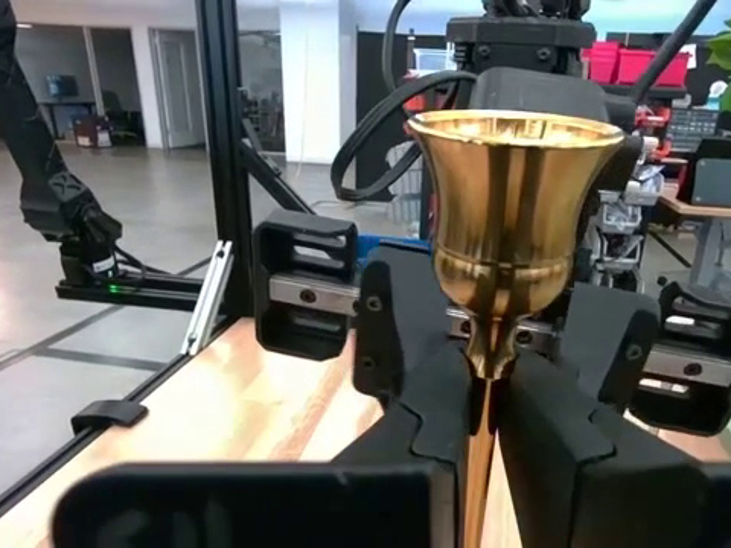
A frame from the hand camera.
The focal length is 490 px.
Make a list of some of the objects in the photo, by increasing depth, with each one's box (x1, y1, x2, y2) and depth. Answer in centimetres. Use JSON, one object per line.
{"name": "computer monitor", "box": [46, 75, 79, 100], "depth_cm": 461.8}
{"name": "black office chair", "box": [102, 90, 143, 145], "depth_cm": 488.9}

